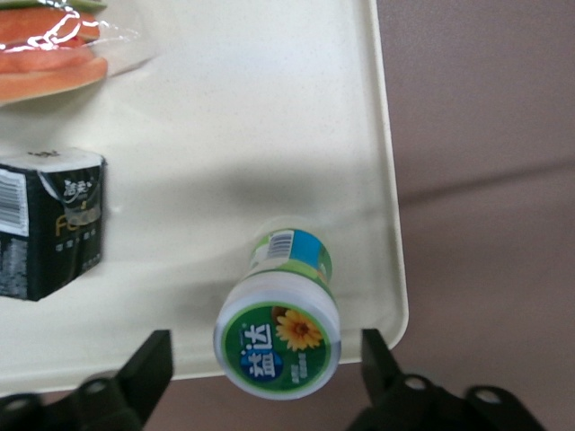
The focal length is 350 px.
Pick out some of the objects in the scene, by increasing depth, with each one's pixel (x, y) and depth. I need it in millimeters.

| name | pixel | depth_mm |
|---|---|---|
| bagged carrot slices | [48, 47] | 162 |
| white plastic tray | [247, 114] | 197 |

